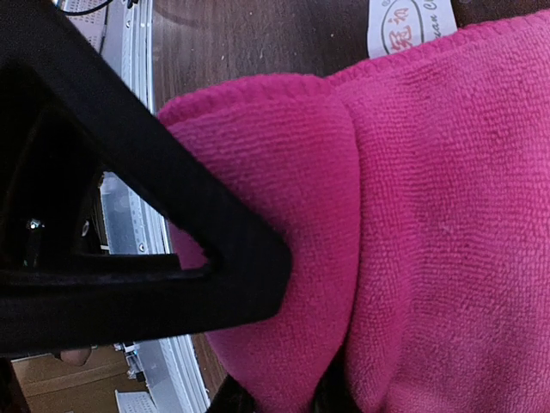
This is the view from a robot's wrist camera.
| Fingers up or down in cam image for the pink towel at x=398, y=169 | up |
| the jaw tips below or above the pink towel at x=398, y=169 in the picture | below |
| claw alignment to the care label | right by 1.2 inches and up by 4.2 inches |
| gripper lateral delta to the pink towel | right by 1.0 inches |
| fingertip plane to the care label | 0.6 inches |
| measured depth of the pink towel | 2.5 inches |
